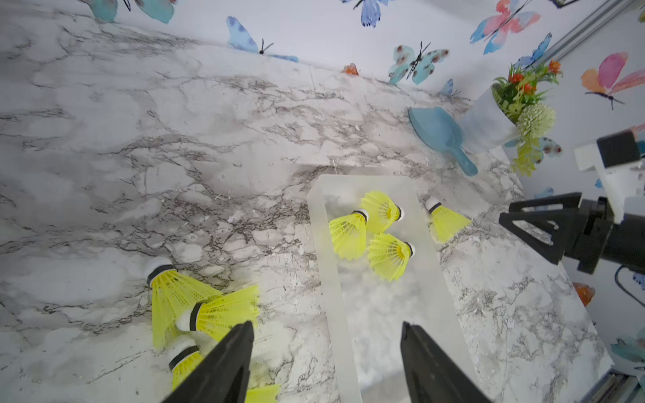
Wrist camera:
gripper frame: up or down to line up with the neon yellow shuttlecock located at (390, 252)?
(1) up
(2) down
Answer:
(2) down
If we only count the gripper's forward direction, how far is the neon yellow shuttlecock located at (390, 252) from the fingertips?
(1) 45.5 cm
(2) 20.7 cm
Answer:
(2) 20.7 cm
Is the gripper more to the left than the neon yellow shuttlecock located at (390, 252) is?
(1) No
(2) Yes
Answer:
(2) Yes
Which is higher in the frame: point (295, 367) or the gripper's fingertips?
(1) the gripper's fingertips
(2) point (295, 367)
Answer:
(1) the gripper's fingertips
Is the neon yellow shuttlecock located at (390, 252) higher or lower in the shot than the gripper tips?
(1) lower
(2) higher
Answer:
(2) higher
